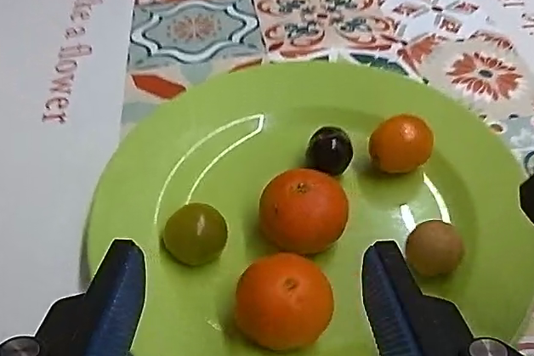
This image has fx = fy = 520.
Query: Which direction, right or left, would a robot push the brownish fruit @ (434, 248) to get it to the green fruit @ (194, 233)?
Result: left
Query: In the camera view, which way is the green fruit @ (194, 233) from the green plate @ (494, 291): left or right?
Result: left
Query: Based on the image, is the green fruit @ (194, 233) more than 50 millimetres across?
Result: No
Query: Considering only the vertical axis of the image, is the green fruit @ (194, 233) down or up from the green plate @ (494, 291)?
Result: up
